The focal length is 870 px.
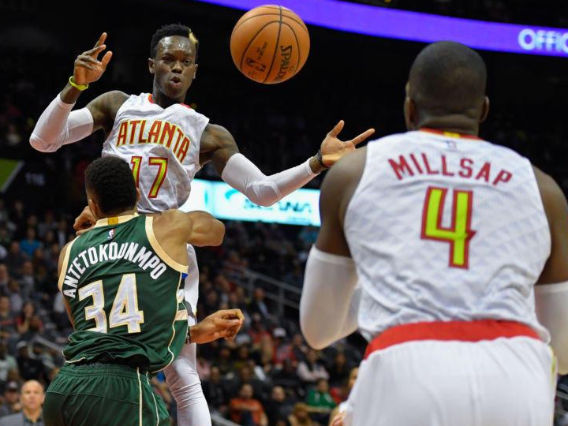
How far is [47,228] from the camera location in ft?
53.5

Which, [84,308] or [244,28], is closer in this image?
[84,308]

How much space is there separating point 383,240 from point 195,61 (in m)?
3.15

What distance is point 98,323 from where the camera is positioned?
3753 mm

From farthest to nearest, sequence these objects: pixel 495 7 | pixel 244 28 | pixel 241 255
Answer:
1. pixel 495 7
2. pixel 241 255
3. pixel 244 28

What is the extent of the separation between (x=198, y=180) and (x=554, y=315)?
18.3 meters

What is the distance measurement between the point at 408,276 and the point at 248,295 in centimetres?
1577

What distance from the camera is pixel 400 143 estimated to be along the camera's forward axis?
2.53 meters

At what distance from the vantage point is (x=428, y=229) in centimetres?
240

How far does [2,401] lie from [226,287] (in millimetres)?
6479

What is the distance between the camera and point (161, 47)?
5146mm

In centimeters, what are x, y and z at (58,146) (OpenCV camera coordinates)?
(-130, -39, 502)

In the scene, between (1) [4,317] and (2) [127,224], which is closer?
(2) [127,224]

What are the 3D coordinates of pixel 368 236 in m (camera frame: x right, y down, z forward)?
(0.24, 0.07, 2.47)

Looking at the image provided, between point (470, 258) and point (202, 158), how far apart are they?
2.96 m

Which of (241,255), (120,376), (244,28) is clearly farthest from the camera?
(241,255)

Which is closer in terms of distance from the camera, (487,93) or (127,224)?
(127,224)

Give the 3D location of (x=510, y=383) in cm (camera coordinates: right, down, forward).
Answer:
(60, 45, 229)

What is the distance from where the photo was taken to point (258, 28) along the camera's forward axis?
5.49m

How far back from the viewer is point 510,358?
91.8 inches

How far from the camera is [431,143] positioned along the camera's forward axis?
8.29ft

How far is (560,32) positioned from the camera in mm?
23535

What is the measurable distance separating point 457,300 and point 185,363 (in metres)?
2.54
